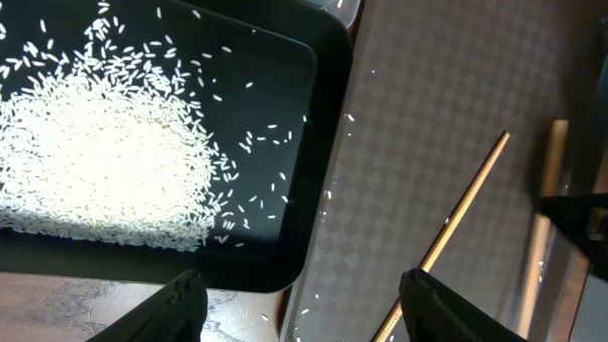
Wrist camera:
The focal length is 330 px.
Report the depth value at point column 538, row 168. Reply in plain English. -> The z-distance from the camera to point column 538, row 168 is 33.3 centimeters.
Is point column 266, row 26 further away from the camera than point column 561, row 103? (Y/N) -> N.
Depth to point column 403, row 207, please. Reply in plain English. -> Seen from the camera, point column 403, row 207 lies at a depth of 28.7 centimeters.
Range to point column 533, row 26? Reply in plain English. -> Point column 533, row 26 is at a depth of 30.9 centimeters.
